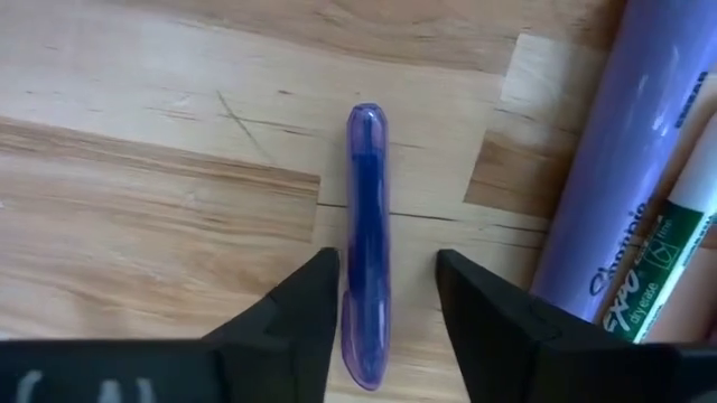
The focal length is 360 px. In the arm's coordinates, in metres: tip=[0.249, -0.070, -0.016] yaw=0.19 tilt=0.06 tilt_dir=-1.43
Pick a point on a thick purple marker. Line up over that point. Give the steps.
Thick purple marker: pixel (621, 168)
Going straight down, the gripper lands at: (394, 267)
Error right in the picture ~ 0.049 m
Error up in the picture ~ 0.036 m
Picture right, in the arm's axes = (cos(yaw), sin(yaw)) = (cos(0.19), sin(0.19)) = (0.982, 0.189)
Picture up, in the arm's axes = (-sin(yaw), cos(yaw)) = (-0.189, 0.982)
Move = error right * picture right + error up * picture up = 0.049 * (0.982, 0.189) + 0.036 * (-0.189, 0.982) = (0.041, 0.045) m
New position = tip + move = (0.249, -0.070) + (0.041, 0.045) = (0.290, -0.025) m
Length of the move = sqrt(0.041**2 + 0.045**2) = 0.061 m
Lined up before moving (within 0.02 m)? 0.061 >= 0.02, so no
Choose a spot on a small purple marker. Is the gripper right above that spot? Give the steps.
Small purple marker: pixel (365, 234)
Going straight down, the gripper lands at: (394, 267)
Error right in the picture ~ -0.009 m
Error up in the picture ~ 0.019 m
Picture right, in the arm's axes = (cos(yaw), sin(yaw)) = (cos(0.19), sin(0.19)) = (0.982, 0.189)
Picture up, in the arm's axes = (-sin(yaw), cos(yaw)) = (-0.189, 0.982)
Move = error right * picture right + error up * picture up = -0.009 * (0.982, 0.189) + 0.019 * (-0.189, 0.982) = (-0.012, 0.017) m
New position = tip + move = (0.249, -0.070) + (-0.012, 0.017) = (0.237, -0.053) m
Length of the move = sqrt((-0.012)**2 + 0.017**2) = 0.021 m
Lined up (within 0.02 m)? 0.021 >= 0.02, so no
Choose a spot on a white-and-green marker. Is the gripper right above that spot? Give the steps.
White-and-green marker: pixel (672, 263)
Going straight down, the gripper lands at: (394, 267)
Error right in the picture ~ 0.071 m
Error up in the picture ~ 0.010 m
Picture right, in the arm's axes = (cos(yaw), sin(yaw)) = (cos(0.19), sin(0.19)) = (0.982, 0.189)
Picture up, in the arm's axes = (-sin(yaw), cos(yaw)) = (-0.189, 0.982)
Move = error right * picture right + error up * picture up = 0.071 * (0.982, 0.189) + 0.010 * (-0.189, 0.982) = (0.068, 0.023) m
New position = tip + move = (0.249, -0.070) + (0.068, 0.023) = (0.317, -0.047) m
Length of the move = sqrt(0.068**2 + 0.023**2) = 0.072 m
Lined up (within 0.02 m)? 0.072 >= 0.02, so no
